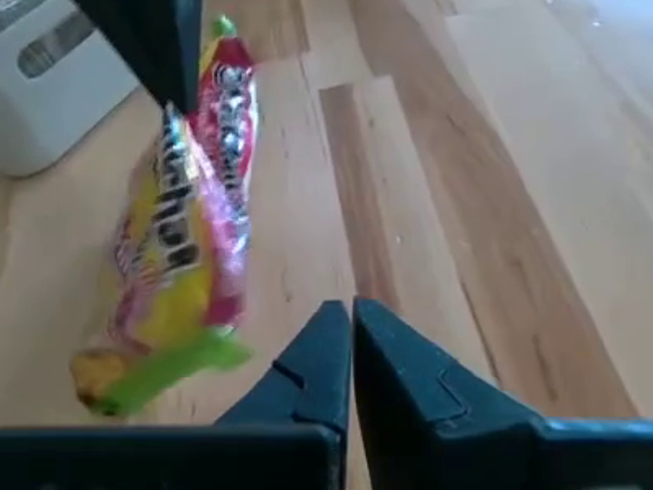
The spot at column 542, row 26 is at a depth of 32 cm.
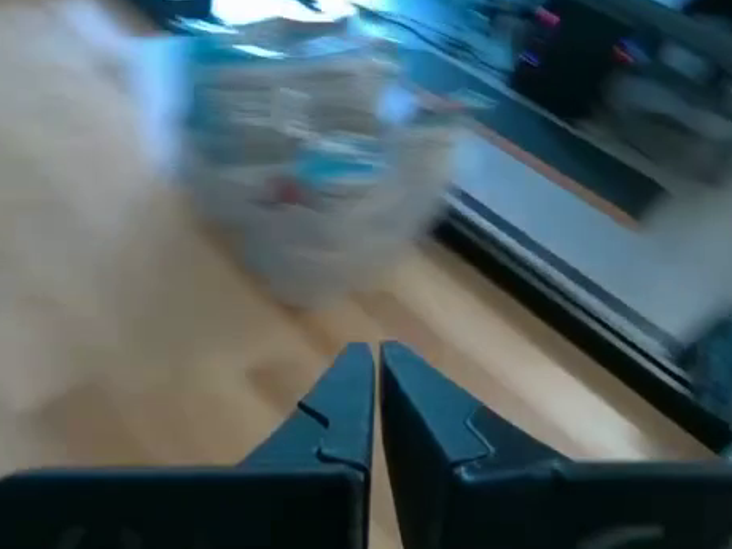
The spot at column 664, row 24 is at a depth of 239 cm.
